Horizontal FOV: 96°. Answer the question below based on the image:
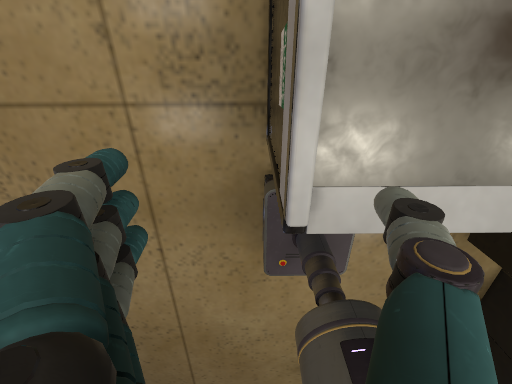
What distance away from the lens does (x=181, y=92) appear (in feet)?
4.141

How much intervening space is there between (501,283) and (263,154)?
2.195 m

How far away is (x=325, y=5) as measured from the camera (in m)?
0.336

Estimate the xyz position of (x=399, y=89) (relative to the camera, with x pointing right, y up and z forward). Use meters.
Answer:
(0.271, 0.193, 0.439)

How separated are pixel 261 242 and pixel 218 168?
0.656 metres

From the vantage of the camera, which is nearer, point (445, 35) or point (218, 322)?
point (445, 35)

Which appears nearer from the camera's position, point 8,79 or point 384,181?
point 384,181

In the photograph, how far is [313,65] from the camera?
0.371 m

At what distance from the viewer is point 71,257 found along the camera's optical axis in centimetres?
7.5

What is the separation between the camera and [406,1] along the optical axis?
378mm

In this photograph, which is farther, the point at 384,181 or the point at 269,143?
the point at 269,143

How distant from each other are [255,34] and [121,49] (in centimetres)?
67.7

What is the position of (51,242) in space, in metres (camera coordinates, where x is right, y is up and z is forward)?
(-0.068, -0.017, 0.077)

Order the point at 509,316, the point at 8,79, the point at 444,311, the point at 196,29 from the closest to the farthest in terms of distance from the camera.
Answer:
the point at 444,311
the point at 196,29
the point at 8,79
the point at 509,316

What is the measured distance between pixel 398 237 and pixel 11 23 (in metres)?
1.801

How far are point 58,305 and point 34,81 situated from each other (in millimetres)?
1740

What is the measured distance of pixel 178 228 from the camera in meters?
1.678

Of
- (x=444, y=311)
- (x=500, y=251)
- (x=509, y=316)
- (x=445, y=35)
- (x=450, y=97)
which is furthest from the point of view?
(x=509, y=316)

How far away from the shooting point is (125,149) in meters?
1.406

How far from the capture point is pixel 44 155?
142.1cm

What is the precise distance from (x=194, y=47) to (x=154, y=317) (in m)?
2.205

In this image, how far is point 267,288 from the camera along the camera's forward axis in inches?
77.59

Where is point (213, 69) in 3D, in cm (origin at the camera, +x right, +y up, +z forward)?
(-22.2, 63.9, 121.2)
